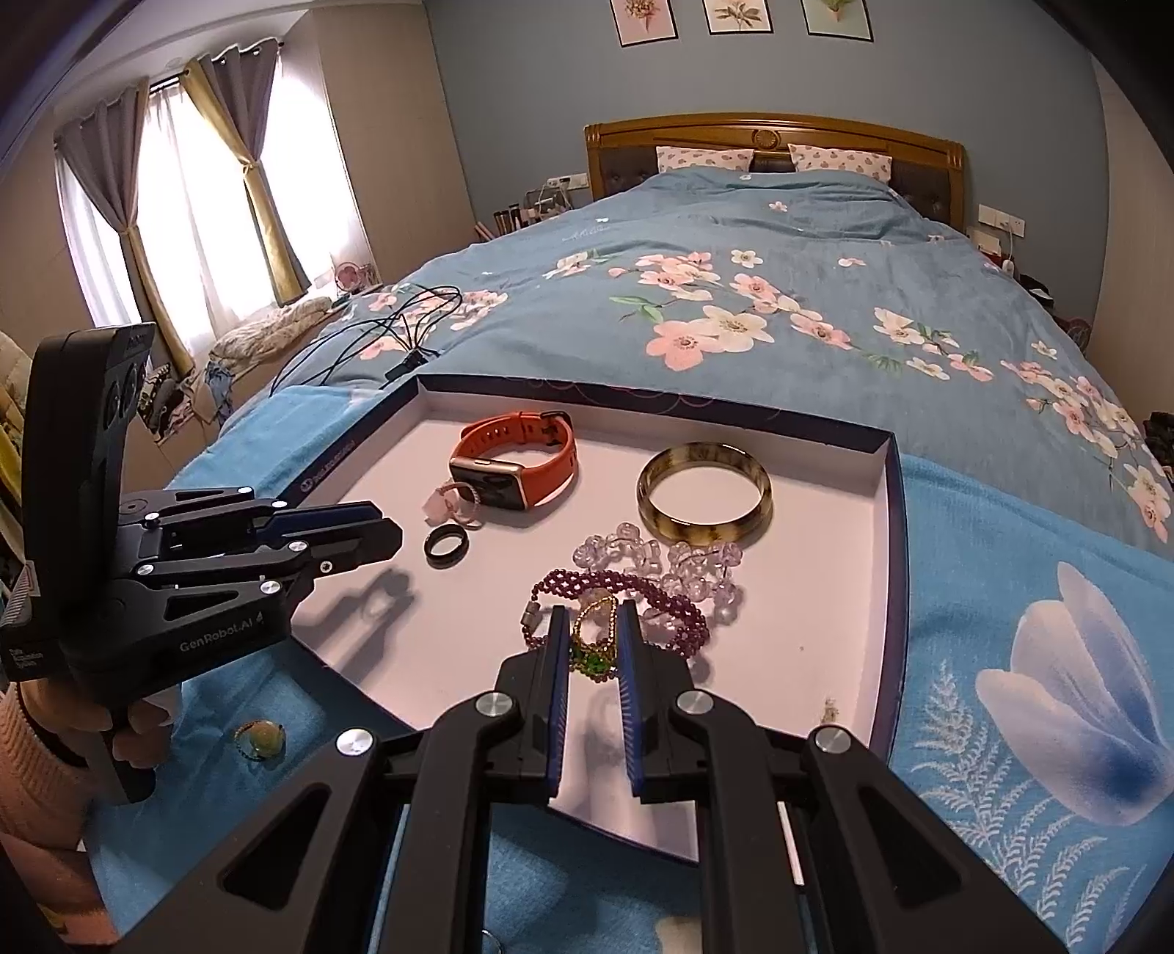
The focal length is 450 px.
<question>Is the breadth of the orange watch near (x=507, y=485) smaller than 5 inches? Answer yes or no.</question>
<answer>yes</answer>
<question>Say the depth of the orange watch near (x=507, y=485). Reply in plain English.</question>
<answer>The camera's distance to the orange watch near (x=507, y=485) comes out to 8.2 inches.</answer>
